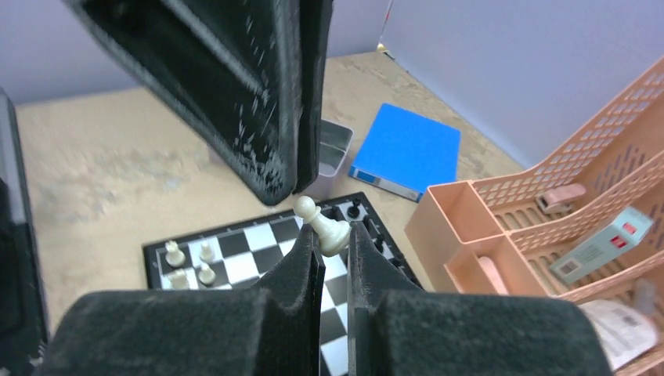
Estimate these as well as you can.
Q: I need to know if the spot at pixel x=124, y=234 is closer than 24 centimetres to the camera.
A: no
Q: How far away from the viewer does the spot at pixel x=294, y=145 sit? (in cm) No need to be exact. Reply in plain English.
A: The photo places the spot at pixel x=294, y=145 at a depth of 10 centimetres.
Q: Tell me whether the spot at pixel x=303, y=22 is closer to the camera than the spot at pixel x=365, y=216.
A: yes
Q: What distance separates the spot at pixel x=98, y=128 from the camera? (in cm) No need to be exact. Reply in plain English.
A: Relative to the camera, the spot at pixel x=98, y=128 sits at a depth of 49 centimetres.
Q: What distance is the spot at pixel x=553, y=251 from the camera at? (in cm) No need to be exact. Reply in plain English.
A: The z-distance from the camera to the spot at pixel x=553, y=251 is 49 centimetres.
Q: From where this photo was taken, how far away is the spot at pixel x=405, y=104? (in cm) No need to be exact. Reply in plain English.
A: The estimated depth of the spot at pixel x=405, y=104 from the camera is 69 centimetres.
